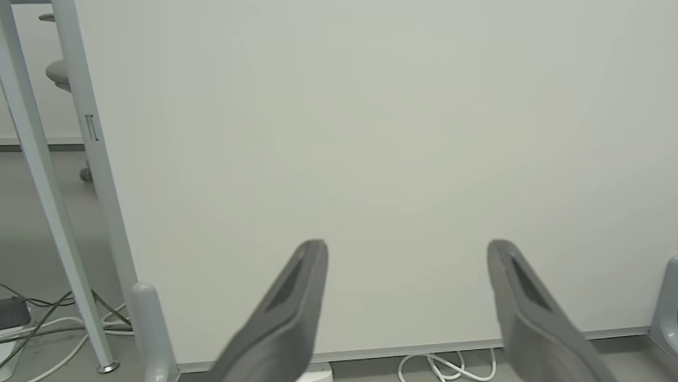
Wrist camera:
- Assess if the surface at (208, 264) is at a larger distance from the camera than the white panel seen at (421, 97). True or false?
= True
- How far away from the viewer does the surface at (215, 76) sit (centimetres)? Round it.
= 63
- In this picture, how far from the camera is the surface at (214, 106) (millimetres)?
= 646
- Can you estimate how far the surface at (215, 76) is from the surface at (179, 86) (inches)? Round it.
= 2
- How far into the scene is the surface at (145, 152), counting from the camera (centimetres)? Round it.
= 67
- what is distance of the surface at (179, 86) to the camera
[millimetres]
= 640
